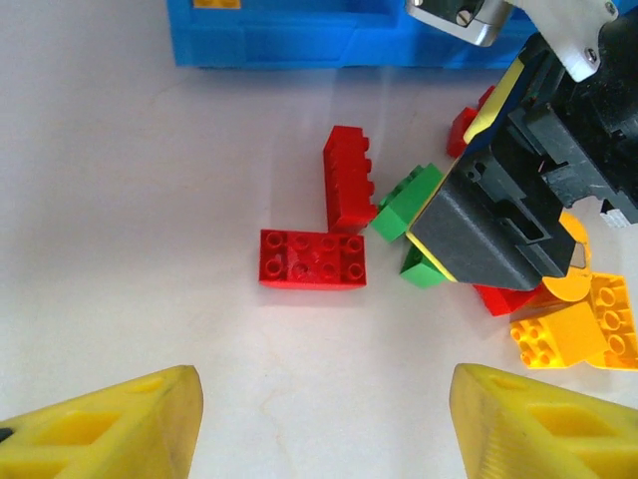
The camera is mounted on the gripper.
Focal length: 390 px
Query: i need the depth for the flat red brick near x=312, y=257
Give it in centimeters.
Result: 22.5 cm
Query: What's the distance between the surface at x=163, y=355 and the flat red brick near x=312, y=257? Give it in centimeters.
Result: 9.7 cm
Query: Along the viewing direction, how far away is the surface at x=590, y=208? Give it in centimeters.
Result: 31.4 cm
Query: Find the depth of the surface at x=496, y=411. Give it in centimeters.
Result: 7.0 cm
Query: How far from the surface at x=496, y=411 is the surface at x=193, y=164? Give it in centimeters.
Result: 22.7 cm
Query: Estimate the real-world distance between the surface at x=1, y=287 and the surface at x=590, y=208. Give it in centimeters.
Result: 40.5 cm
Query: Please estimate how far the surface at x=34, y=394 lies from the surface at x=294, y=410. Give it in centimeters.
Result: 13.1 cm
